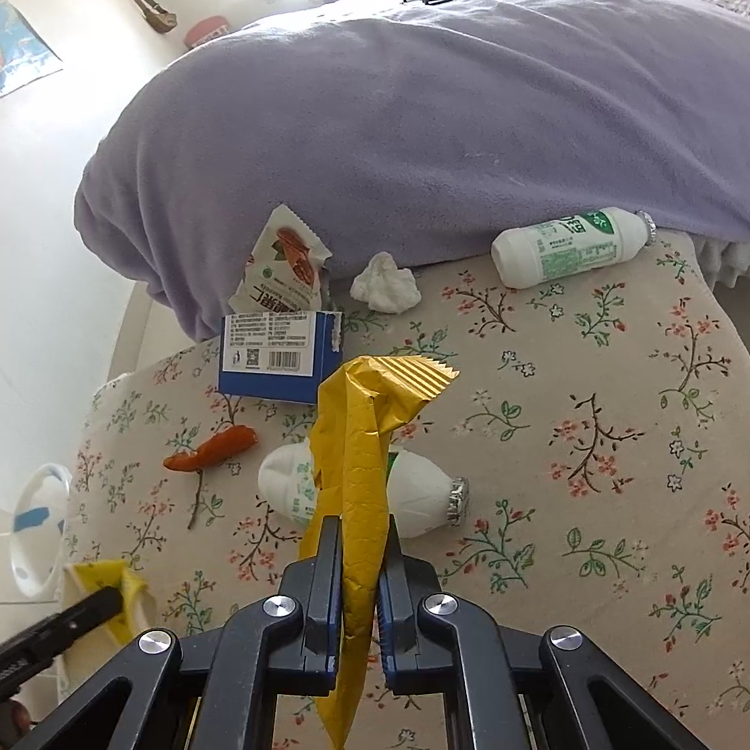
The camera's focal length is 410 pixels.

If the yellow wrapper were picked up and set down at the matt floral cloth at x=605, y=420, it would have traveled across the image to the right.
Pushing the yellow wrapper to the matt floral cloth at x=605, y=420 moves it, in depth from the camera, farther
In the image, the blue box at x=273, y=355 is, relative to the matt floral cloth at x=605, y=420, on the left.
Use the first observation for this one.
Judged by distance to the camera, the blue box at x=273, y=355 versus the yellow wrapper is farther.
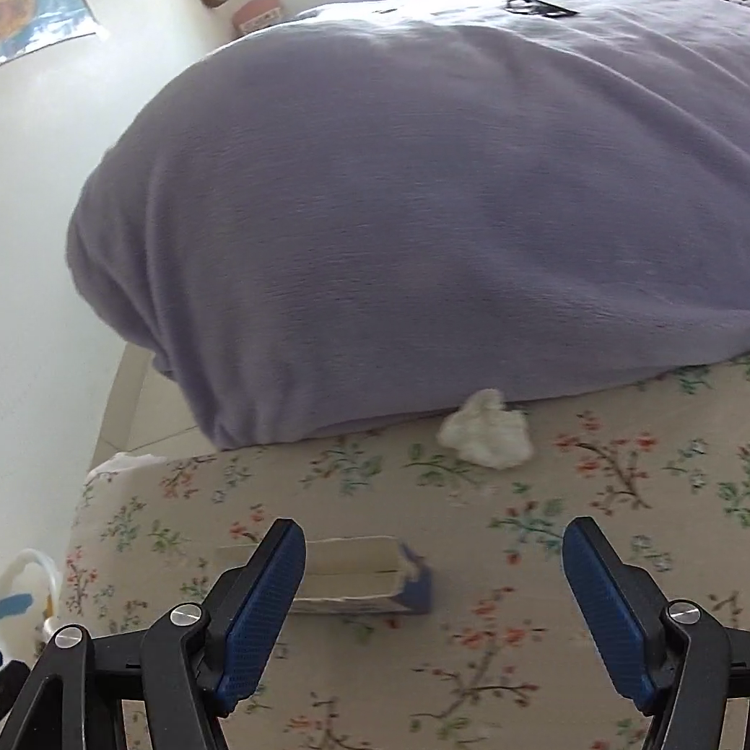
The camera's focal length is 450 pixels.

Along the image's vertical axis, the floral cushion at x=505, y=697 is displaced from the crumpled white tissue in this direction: down.
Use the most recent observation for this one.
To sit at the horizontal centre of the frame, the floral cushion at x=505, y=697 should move left.
